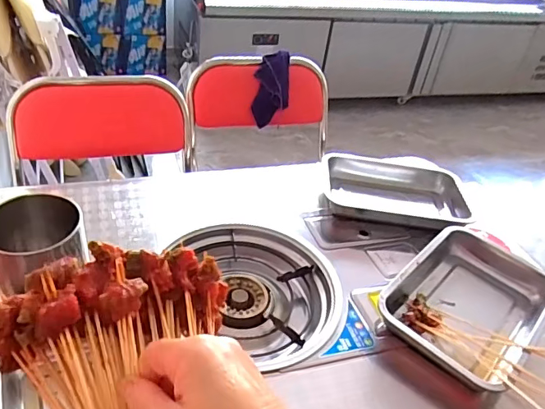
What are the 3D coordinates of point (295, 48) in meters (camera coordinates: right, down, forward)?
(0.119, -0.833, 2.543)

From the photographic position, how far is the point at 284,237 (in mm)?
937

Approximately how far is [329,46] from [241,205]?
73.08 inches

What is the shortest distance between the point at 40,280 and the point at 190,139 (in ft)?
3.28

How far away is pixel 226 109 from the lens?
1.30 m

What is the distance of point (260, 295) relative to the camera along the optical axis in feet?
2.81

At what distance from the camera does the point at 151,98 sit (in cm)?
114.2

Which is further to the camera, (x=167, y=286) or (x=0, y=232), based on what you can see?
(x=0, y=232)

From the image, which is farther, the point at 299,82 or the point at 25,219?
the point at 299,82

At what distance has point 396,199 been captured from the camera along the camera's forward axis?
1.11 m

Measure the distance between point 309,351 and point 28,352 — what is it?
508 millimetres

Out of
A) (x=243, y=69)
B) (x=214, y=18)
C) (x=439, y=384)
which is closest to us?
(x=439, y=384)

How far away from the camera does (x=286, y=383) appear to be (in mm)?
687

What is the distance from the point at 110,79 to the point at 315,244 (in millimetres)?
618

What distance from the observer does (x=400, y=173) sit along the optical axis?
3.803 feet

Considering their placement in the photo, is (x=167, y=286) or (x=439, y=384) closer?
(x=167, y=286)

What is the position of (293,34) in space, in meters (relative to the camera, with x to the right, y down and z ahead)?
(0.108, -0.886, 2.485)

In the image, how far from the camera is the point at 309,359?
731mm

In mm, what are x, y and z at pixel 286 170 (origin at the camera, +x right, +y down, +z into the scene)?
(31, -80, 1118)

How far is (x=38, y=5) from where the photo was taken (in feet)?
4.58

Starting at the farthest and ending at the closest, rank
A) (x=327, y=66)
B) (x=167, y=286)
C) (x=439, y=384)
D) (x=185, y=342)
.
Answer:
(x=327, y=66) > (x=439, y=384) > (x=167, y=286) > (x=185, y=342)

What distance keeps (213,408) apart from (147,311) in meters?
0.13

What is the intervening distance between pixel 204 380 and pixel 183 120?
0.99 meters
